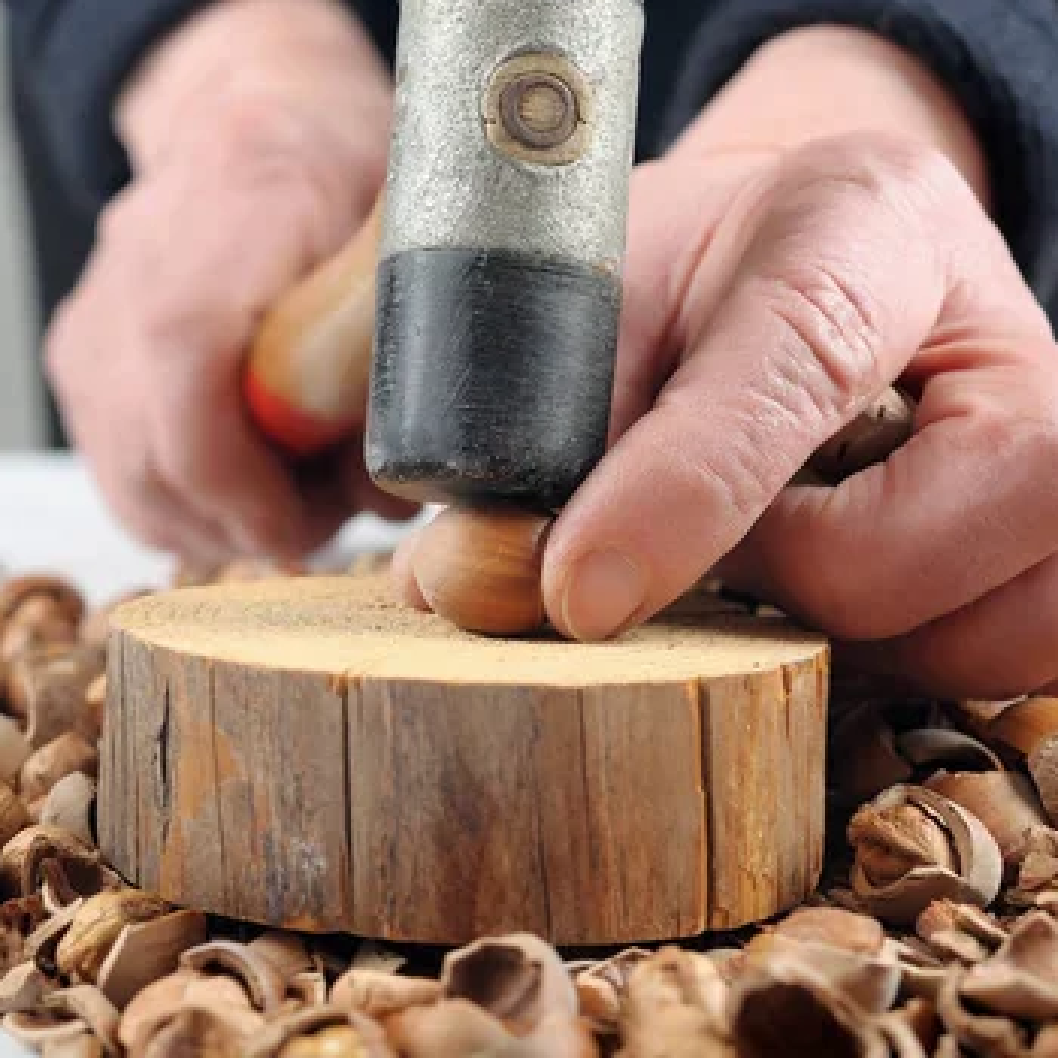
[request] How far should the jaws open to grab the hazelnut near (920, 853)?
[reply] 0.7 inches.
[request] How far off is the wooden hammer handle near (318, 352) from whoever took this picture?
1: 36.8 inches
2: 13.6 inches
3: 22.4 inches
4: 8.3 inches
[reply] 3
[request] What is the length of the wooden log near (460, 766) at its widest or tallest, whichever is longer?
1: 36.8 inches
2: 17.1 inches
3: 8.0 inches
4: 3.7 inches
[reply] 4
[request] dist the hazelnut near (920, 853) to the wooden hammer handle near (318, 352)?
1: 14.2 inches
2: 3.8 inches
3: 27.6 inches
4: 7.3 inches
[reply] 4
